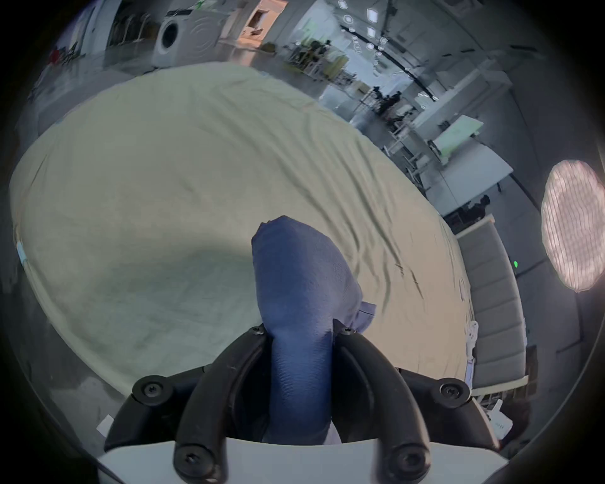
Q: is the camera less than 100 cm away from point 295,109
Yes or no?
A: yes
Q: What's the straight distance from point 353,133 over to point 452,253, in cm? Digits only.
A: 81.5
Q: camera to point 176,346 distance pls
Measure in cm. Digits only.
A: 13.1
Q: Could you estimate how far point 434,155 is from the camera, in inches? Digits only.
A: 95.0
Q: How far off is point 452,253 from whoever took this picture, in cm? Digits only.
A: 76.3
